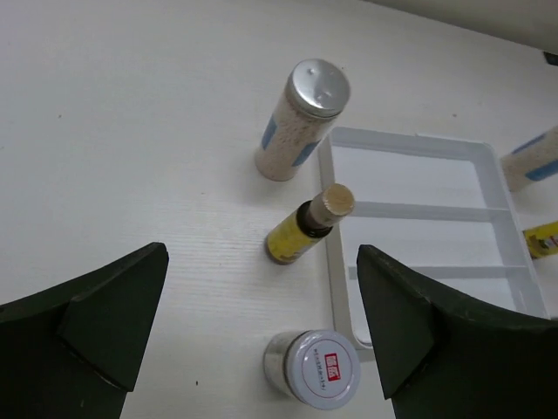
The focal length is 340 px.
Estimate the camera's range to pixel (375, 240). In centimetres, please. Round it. 44 centimetres.
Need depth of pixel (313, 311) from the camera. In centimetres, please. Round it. 39 centimetres.
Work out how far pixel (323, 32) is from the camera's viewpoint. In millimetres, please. 547 millimetres.
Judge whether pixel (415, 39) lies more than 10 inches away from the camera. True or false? True.
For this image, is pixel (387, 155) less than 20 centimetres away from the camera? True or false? False.
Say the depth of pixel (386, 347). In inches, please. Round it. 4 inches.
